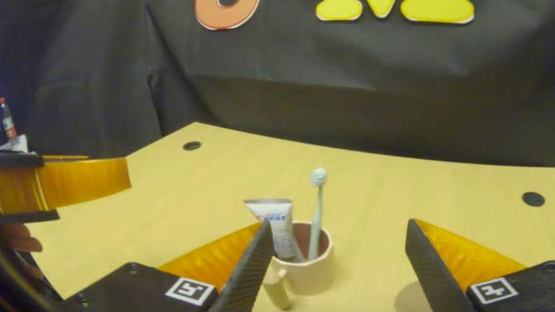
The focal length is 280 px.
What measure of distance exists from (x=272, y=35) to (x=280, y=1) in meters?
0.099

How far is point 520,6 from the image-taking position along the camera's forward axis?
25.4cm

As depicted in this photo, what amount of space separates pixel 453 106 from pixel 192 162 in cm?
59.7

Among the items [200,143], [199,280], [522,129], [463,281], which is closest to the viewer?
[463,281]

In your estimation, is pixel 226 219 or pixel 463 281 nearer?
pixel 463 281

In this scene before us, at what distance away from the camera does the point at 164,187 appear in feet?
1.721

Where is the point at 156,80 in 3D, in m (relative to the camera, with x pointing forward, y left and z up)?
(0.865, 0.453, 0.278)

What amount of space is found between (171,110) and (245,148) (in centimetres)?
42.3

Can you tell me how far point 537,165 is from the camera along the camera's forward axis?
1.335 ft

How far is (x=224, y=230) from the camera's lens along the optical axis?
0.417m

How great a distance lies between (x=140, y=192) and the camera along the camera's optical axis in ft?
1.653

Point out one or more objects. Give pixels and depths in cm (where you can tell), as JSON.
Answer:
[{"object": "wooden desk", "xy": [460, 202], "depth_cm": 40.3}, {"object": "round coaster", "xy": [414, 304], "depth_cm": 25.5}, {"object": "toothbrush", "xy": [316, 209]}, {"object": "toothpaste", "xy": [276, 222]}, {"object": "cup", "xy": [311, 267], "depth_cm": 26.8}]

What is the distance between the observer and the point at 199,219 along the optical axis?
443 mm

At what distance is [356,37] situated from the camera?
1.592ft

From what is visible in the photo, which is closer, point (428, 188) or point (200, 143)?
point (428, 188)

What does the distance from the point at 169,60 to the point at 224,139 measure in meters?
0.390

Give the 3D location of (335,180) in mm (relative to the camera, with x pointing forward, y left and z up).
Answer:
(524, -113, -57)

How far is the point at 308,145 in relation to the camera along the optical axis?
0.664 meters
